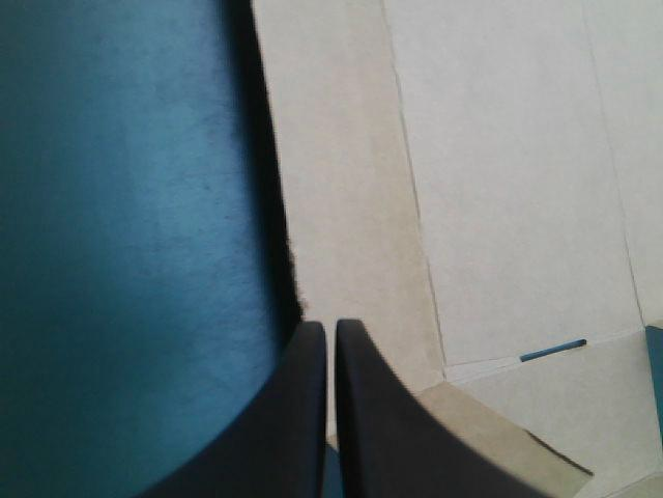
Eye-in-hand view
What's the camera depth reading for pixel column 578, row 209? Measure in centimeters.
38.0cm
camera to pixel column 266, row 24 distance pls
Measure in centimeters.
28.5cm
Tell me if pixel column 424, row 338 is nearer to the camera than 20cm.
nope
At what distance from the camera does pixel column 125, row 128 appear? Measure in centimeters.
25.0cm
